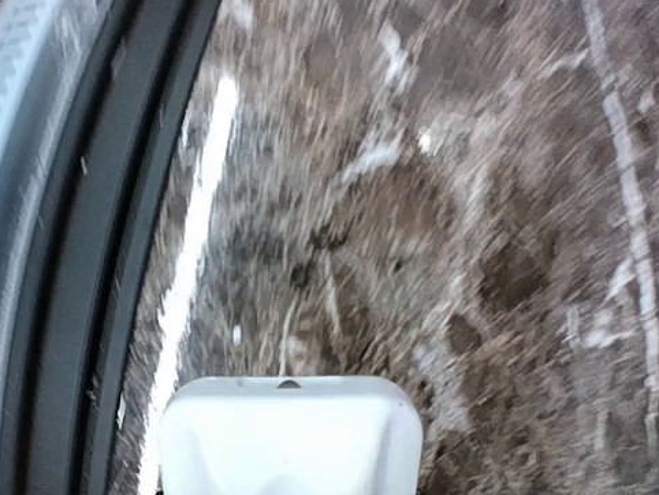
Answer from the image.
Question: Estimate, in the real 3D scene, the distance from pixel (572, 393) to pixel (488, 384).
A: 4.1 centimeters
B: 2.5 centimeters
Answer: A

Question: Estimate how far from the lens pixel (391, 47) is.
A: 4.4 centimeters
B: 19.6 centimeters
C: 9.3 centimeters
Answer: B

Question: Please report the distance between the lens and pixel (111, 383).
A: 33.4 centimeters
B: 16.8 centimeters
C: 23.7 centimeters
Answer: B

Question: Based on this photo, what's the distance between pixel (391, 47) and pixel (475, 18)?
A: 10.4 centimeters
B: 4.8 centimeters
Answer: B

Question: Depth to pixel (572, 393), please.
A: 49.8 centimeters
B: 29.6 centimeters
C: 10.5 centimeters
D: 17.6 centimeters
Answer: D

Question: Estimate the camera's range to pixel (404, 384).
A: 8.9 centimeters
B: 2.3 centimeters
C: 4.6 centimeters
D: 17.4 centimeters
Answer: D

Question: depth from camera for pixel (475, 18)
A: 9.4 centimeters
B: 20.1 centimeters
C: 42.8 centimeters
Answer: B

